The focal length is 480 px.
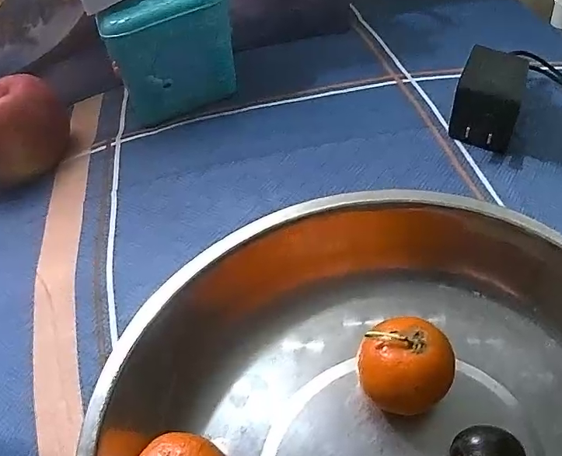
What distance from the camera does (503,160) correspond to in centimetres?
25.6

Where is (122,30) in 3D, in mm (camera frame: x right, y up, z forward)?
(-97, 123, 262)

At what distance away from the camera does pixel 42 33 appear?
1.058 ft

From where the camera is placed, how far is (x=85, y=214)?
0.263 metres

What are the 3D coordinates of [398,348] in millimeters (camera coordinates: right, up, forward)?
(40, -41, 155)

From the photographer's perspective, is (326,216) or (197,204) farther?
(197,204)

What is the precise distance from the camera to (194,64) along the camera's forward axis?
296 millimetres

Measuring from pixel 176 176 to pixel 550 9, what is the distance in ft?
1.569

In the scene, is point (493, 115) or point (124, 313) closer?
point (124, 313)

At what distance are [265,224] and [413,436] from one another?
104 millimetres

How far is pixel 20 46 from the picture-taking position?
1.060 feet

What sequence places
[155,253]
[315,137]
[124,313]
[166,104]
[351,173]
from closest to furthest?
[124,313]
[155,253]
[351,173]
[315,137]
[166,104]

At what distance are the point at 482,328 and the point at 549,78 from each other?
0.788 ft

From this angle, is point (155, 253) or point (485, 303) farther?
point (155, 253)

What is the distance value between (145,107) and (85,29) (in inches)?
4.09

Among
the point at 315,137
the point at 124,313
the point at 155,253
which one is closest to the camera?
the point at 124,313

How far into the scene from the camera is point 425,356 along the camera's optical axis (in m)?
0.152

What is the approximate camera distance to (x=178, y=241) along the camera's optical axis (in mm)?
238

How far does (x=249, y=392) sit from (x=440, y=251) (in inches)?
3.99

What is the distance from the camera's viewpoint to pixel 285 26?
367 millimetres

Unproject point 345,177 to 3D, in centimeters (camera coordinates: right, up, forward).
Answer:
(3.4, 2.8, 25.6)

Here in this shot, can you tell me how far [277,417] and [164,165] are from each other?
0.169 meters

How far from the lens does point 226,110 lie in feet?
1.024
